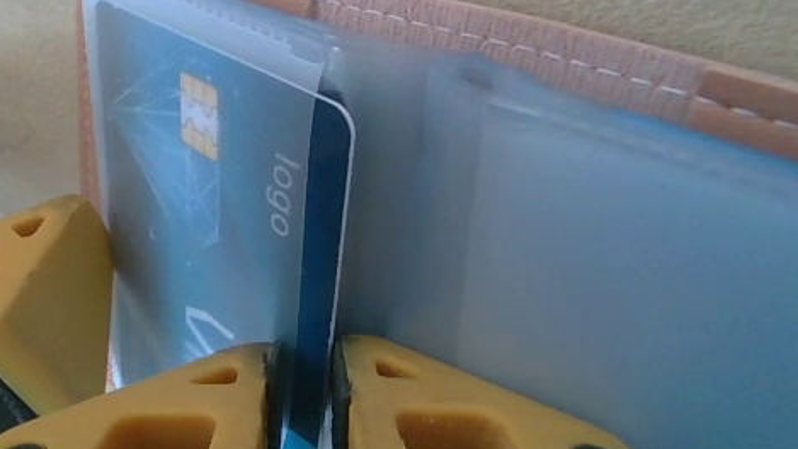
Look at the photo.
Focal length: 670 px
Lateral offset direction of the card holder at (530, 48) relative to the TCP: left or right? Right.
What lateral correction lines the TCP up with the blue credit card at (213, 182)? Left by 15 millimeters.
